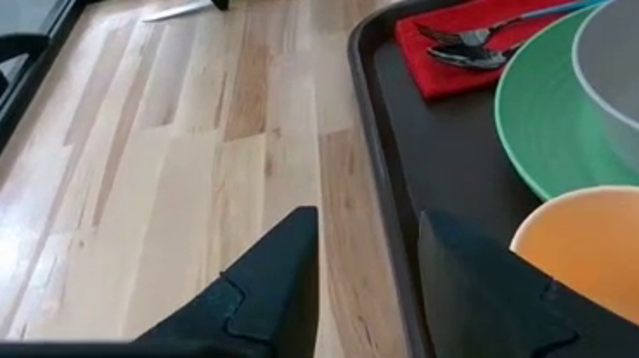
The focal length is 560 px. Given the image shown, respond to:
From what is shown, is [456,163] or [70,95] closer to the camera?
[456,163]

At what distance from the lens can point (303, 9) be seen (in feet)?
2.01

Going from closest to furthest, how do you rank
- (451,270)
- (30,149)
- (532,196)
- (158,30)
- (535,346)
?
1. (535,346)
2. (451,270)
3. (532,196)
4. (30,149)
5. (158,30)

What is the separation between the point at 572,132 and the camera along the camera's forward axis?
37.4 cm

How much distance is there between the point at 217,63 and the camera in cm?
57.8

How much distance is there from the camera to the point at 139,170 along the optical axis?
19.03 inches

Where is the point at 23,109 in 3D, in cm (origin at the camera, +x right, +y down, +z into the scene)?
(-32.5, -7.7, 61.2)

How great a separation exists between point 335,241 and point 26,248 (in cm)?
25.3

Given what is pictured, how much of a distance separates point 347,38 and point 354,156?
172mm

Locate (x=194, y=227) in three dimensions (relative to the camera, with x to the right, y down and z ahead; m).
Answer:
(-0.092, 0.035, 0.418)

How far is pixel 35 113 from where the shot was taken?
0.60m

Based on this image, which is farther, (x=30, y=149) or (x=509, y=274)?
(x=30, y=149)

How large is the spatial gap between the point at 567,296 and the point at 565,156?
0.32 meters

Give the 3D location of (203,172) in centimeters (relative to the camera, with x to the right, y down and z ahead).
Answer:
(-9.5, -0.6, 46.0)

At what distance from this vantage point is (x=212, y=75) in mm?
564

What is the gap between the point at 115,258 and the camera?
0.41 m

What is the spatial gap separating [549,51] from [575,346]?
386mm

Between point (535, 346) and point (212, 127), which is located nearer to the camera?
point (535, 346)

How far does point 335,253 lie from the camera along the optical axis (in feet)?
1.21

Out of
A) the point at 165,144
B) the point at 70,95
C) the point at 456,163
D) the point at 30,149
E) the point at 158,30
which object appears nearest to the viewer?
the point at 456,163

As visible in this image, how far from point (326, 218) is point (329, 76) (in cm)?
16.9

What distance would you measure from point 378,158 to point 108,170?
247mm

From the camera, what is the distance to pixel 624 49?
362 mm
